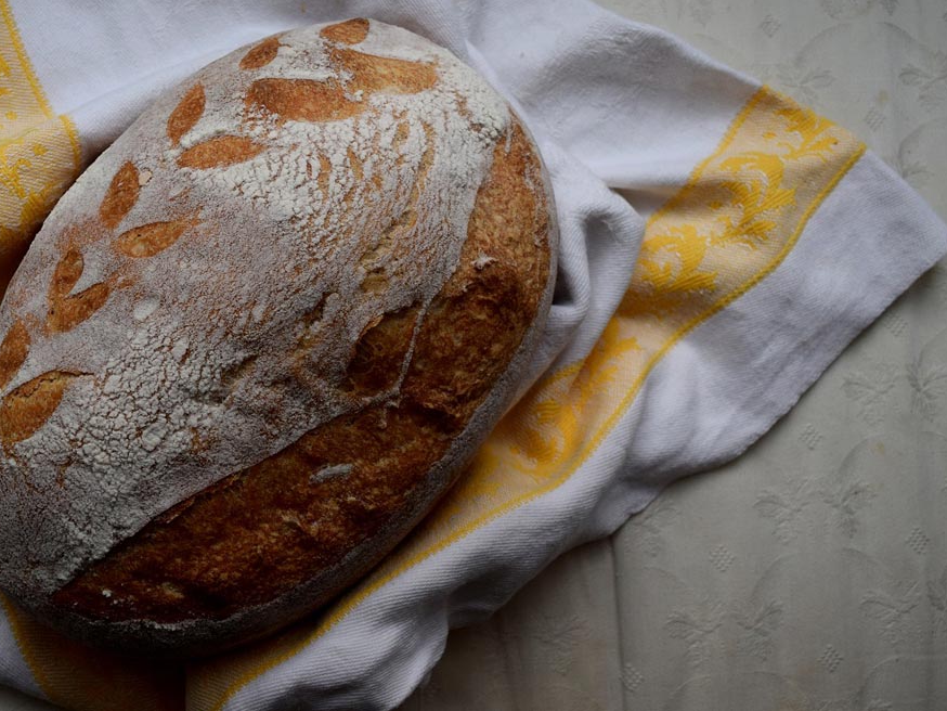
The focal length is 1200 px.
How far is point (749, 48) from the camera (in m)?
0.586
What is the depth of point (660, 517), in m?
0.562
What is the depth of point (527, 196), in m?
0.485
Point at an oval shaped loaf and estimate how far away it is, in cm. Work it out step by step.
Position in the image: (258, 341)
Edges: (29, 607), (477, 76)
Size in the image = √((477 - 29)² + (607 - 76)²) = 695 px
True size ≈ 27.0 cm
Depth = focal length × true size / size in the image = 1200 × 27.0 / 695 = 46.6 cm
